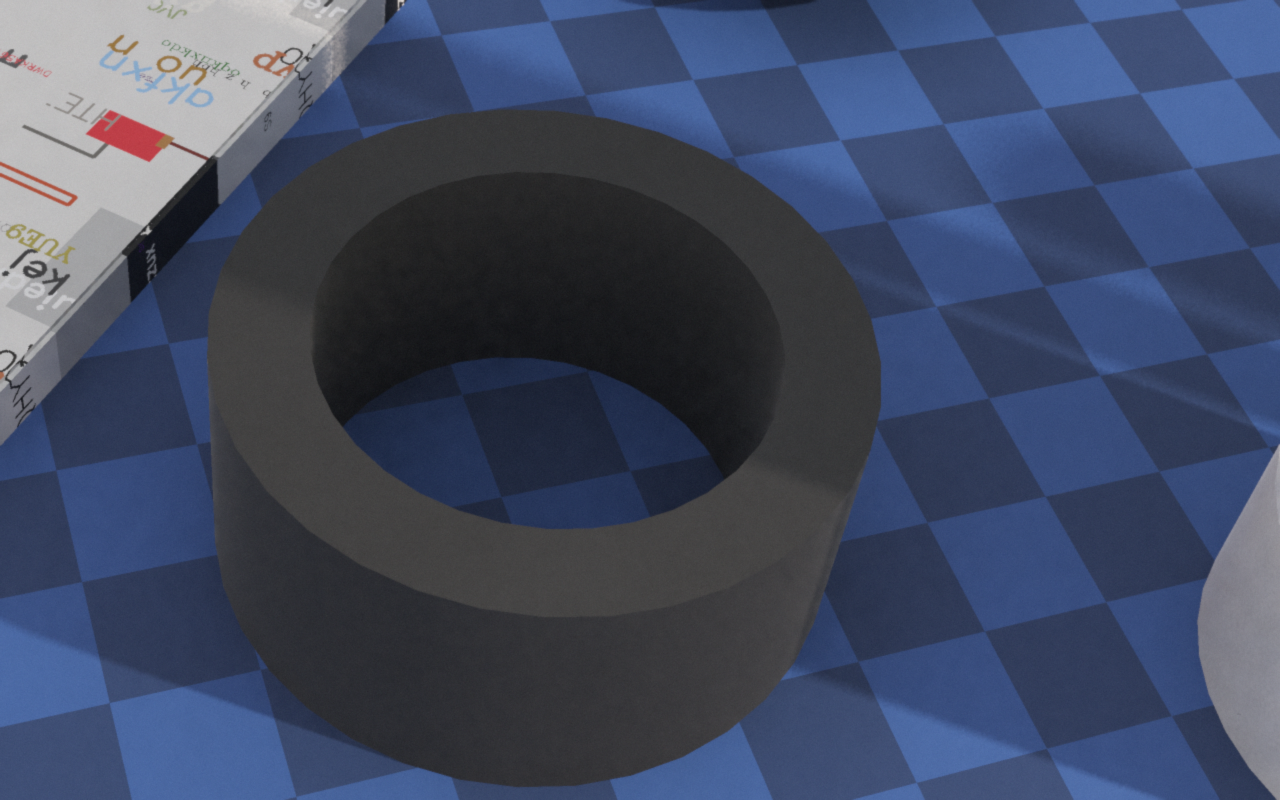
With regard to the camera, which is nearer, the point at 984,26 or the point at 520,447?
the point at 520,447

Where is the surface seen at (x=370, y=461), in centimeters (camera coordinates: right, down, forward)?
(-4.0, 0.9, 32.1)

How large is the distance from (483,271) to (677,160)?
0.133 feet

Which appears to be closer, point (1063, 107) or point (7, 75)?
point (7, 75)

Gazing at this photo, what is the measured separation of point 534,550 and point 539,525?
0.06m

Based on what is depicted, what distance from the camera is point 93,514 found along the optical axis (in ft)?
1.20

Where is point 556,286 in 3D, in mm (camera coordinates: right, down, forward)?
(-15, -21, 387)

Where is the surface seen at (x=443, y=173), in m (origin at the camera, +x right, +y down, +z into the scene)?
(-0.033, -0.038, 0.362)

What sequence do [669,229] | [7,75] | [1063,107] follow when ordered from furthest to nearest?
1. [1063,107]
2. [7,75]
3. [669,229]

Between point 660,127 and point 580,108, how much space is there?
0.68 inches

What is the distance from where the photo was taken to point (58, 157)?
1.318 feet

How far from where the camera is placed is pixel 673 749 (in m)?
0.35

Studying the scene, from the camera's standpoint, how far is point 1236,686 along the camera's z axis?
1.186 feet

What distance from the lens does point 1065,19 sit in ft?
1.60

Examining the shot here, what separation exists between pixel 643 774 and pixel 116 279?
0.437 ft

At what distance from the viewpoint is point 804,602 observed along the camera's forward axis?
344mm

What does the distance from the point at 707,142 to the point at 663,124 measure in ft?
0.03

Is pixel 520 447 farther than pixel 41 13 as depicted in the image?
No

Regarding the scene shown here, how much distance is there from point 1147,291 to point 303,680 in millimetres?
194

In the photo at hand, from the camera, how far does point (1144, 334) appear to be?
1.399ft

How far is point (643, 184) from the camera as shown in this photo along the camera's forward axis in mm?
367

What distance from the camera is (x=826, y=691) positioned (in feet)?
1.19

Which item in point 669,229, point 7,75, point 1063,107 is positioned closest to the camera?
point 669,229
